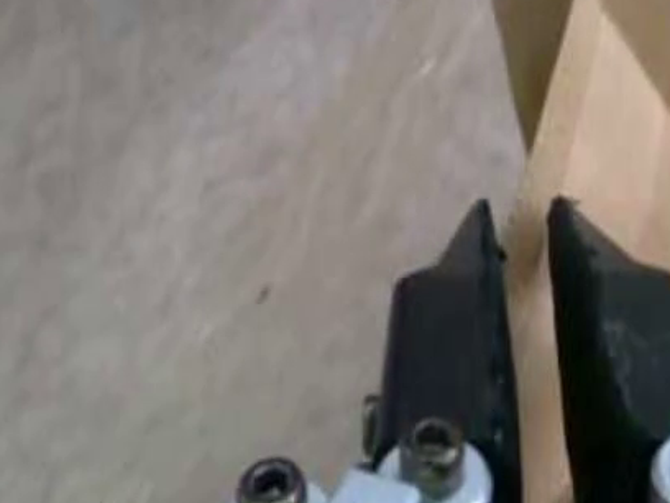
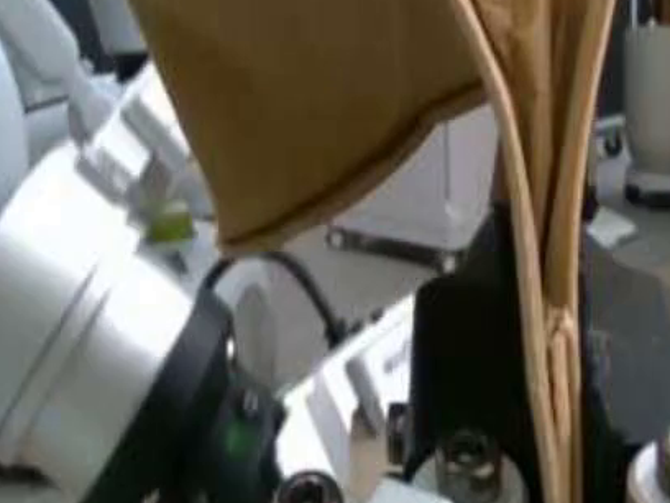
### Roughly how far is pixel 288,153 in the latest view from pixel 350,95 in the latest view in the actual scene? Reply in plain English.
About 13 millimeters apart.

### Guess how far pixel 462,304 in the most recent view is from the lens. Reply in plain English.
116 millimeters, roughly.

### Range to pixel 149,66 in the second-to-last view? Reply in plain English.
I'd say 297 millimeters.

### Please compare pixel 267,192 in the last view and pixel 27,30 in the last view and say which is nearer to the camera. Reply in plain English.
Going with pixel 267,192 in the last view.

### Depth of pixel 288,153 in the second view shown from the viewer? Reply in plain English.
About 131 millimeters from the camera.

